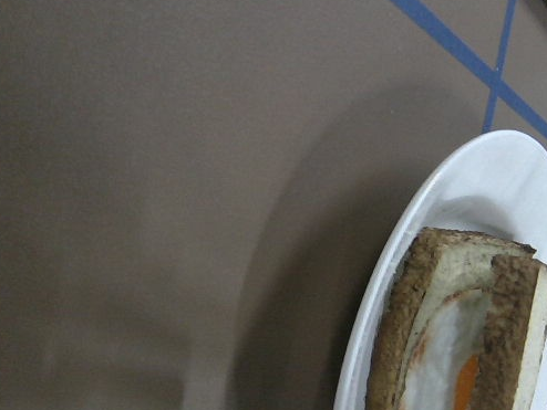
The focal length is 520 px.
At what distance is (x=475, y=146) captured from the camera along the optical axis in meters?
0.199

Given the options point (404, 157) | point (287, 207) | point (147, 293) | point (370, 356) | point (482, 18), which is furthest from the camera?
point (482, 18)

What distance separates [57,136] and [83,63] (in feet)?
0.062

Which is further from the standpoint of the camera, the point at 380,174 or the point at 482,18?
the point at 482,18

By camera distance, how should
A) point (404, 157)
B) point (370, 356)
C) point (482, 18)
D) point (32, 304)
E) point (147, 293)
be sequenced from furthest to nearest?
point (482, 18) > point (404, 157) > point (370, 356) > point (147, 293) > point (32, 304)

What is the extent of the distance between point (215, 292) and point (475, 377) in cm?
11.3

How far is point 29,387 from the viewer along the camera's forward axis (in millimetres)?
129

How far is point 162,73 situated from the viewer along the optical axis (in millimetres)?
141

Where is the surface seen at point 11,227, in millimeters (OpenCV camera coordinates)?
(-60, 5, 121)

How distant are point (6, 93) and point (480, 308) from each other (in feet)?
0.665

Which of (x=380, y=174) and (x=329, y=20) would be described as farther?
(x=380, y=174)

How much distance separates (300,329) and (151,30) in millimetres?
118

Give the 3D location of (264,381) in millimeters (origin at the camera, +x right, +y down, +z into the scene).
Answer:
(-3, 63, 186)

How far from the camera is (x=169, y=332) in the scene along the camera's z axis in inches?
6.11

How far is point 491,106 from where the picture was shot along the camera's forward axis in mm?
284

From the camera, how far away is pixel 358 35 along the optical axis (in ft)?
0.640

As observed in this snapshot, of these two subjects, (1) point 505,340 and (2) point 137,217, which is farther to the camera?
(1) point 505,340

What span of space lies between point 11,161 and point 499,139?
0.183 metres

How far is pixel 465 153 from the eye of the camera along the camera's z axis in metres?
0.195

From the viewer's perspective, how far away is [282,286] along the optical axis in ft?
0.609

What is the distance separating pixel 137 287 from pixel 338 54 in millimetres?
109

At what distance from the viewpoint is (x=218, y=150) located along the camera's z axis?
0.518ft

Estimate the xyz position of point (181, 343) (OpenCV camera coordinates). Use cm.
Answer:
(-2.8, 4.2, 15.8)
